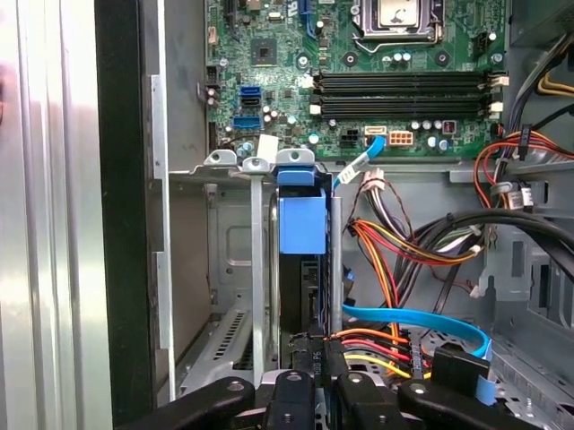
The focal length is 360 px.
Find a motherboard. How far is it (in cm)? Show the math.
Location: (324, 75)
Edges: (206, 80), (508, 80)
Span in the image = 508 - 206 = 302 px
Actual span ≈ 23.9 cm
Depth = focal length × actual span / span in the image = 360 × 23.9 / 302 = 28.5 cm
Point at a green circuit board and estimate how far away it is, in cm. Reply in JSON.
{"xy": [256, 48], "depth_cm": 29.5}
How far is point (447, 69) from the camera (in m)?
0.291
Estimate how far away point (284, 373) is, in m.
0.118
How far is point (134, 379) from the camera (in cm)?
15.5
